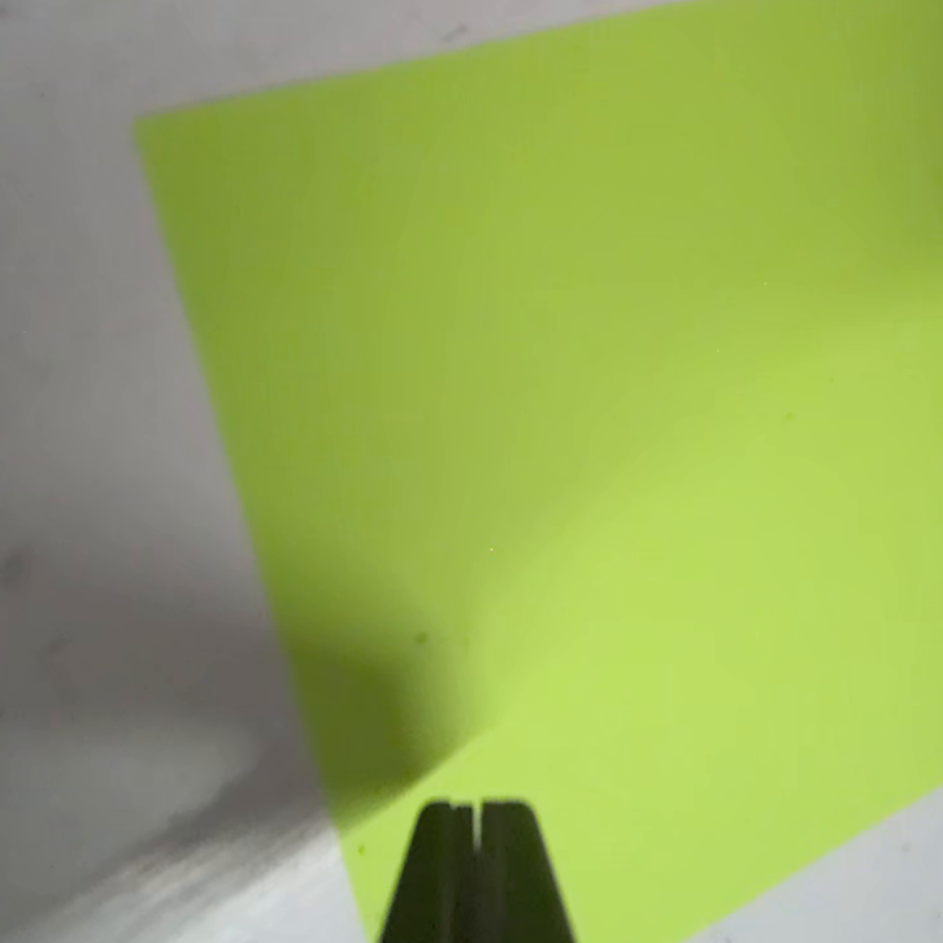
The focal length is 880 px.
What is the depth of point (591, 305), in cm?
10.1
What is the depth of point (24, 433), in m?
0.082
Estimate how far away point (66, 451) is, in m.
0.084
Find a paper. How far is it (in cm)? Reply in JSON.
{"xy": [615, 289], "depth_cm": 10.1}
